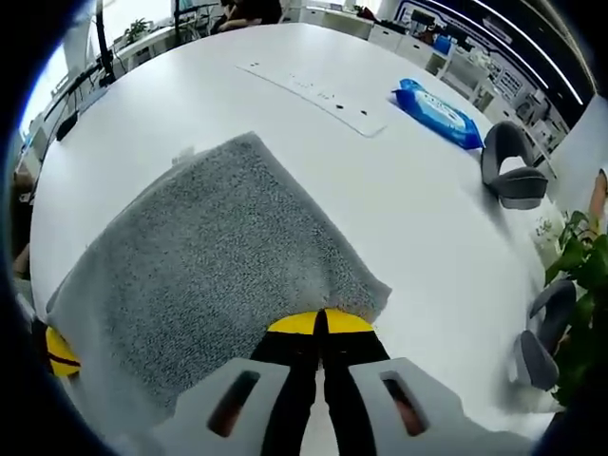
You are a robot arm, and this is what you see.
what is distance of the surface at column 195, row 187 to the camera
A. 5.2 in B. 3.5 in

A. 5.2 in

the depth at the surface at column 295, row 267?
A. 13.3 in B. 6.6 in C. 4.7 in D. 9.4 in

C. 4.7 in

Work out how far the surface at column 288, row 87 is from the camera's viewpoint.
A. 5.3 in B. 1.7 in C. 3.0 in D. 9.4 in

D. 9.4 in

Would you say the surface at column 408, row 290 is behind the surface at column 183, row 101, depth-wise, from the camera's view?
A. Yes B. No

B. No

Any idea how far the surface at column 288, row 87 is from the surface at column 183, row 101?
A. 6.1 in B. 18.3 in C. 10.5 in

A. 6.1 in

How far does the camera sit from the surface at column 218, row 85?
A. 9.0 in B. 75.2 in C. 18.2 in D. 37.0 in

A. 9.0 in

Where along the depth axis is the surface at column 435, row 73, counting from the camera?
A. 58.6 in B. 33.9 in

A. 58.6 in

